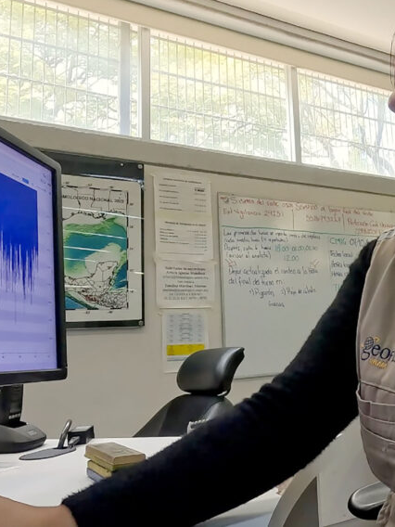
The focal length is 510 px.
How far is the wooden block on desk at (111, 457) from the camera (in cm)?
71.5
